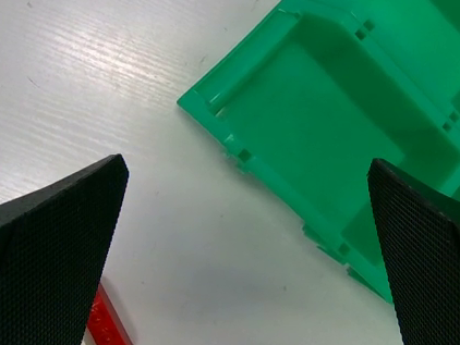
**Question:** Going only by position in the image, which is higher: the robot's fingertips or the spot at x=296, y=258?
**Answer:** the robot's fingertips

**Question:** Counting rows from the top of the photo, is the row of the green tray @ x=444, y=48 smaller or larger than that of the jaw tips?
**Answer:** smaller

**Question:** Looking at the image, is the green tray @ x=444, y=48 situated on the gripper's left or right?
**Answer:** right

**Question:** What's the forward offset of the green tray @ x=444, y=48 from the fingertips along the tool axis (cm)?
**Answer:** 21.1 cm

